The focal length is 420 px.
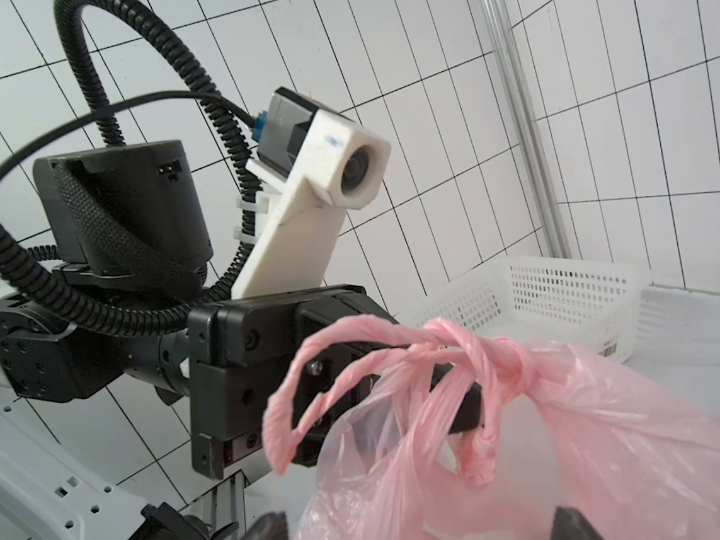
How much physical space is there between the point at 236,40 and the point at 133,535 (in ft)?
1.951

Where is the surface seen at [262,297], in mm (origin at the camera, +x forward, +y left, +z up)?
(185, 40, -11)

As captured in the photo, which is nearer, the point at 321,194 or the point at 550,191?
the point at 321,194

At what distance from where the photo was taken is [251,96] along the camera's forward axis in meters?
0.675

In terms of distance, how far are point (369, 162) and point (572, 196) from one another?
74.3cm

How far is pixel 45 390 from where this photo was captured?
24.7 centimetres

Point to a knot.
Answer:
(504, 360)

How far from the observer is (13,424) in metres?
0.388

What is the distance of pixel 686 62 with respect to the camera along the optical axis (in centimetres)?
51.7

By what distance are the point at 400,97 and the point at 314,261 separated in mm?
614

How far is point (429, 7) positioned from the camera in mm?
755

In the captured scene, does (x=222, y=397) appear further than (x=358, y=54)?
No

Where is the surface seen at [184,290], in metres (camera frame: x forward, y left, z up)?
(0.222, 0.084, -0.010)

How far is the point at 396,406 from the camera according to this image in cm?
14.7

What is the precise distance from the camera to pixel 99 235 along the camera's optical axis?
0.208 m

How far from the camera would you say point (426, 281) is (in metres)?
0.790

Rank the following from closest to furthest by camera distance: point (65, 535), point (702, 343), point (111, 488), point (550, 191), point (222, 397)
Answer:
1. point (222, 397)
2. point (65, 535)
3. point (111, 488)
4. point (702, 343)
5. point (550, 191)

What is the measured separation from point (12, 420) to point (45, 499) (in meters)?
0.070
